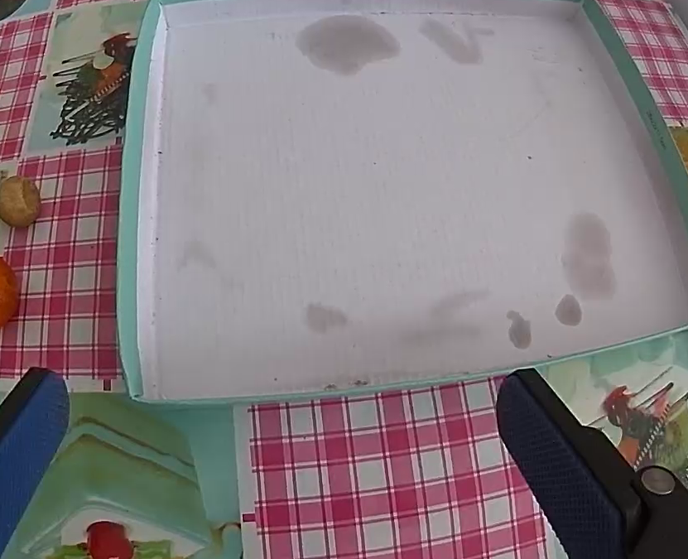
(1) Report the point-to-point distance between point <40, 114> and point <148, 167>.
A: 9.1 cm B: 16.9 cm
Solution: A
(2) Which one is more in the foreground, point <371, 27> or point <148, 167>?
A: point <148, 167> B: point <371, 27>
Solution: A
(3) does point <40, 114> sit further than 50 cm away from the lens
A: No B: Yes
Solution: A
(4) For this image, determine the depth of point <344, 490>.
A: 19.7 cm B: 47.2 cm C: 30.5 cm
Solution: A
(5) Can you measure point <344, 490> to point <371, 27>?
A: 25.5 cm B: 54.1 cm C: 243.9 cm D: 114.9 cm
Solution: A
